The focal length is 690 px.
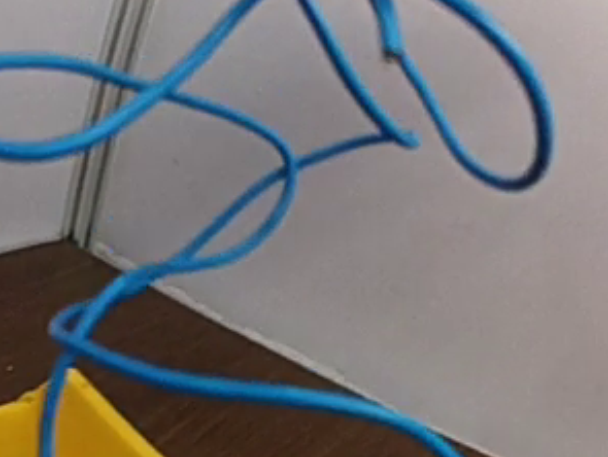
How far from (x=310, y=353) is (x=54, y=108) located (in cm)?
37.1

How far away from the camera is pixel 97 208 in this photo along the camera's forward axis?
0.78m

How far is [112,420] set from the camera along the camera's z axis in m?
0.33

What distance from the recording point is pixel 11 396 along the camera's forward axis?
1.470 feet

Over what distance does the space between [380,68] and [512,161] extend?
5.78 inches

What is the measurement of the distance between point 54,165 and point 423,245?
0.41 m

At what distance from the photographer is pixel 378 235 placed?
642mm

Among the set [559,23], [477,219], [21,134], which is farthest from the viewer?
[21,134]

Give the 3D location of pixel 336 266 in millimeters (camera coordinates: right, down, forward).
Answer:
(32, 37, 664)

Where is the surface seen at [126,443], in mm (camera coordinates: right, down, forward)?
(-89, 104, 323)

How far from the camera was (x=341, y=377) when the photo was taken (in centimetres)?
67.6

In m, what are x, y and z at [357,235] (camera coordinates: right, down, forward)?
(0.050, 0.007, 0.651)

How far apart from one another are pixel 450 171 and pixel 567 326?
0.17m

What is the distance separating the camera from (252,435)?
493mm

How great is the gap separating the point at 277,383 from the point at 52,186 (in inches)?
13.95

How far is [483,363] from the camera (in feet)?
2.01

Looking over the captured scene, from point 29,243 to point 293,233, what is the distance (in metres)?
0.30

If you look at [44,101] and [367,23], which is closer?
[367,23]

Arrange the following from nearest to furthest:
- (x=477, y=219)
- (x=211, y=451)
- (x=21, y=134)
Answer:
(x=211, y=451), (x=477, y=219), (x=21, y=134)

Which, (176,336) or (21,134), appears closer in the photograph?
(176,336)

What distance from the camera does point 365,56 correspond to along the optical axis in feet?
2.05

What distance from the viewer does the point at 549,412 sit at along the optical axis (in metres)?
0.59

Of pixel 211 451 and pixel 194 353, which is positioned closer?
pixel 211 451
